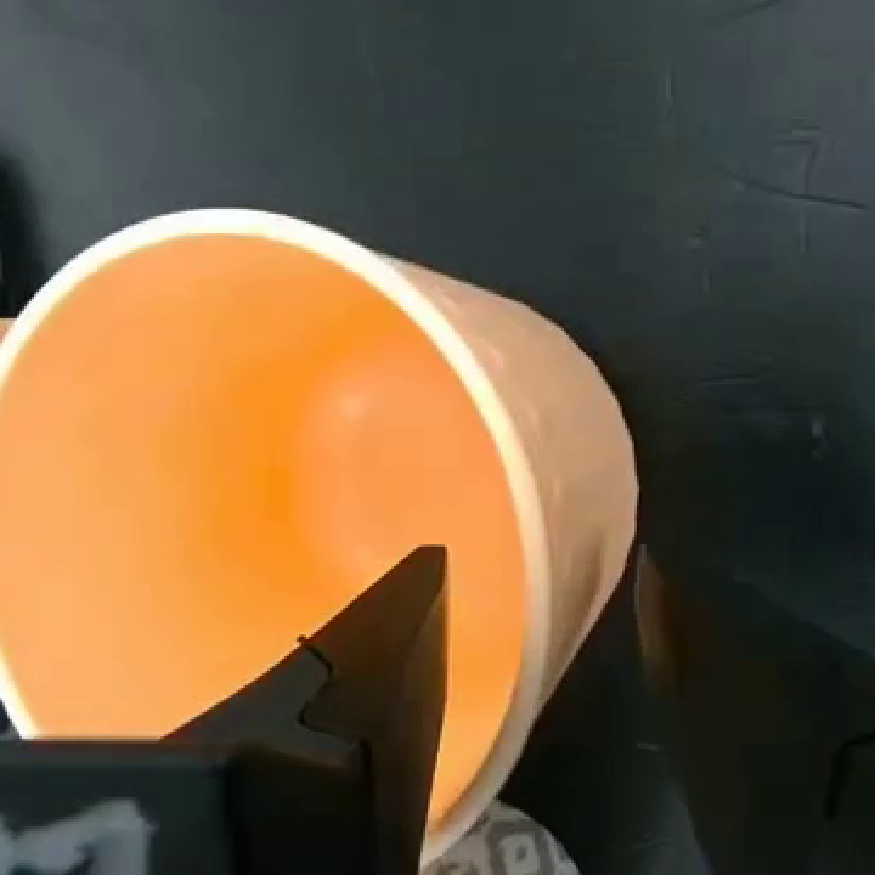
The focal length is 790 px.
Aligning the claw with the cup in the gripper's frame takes 5.0 centimetres to the left and 0.8 centimetres up.
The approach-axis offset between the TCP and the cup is 4.9 centimetres.
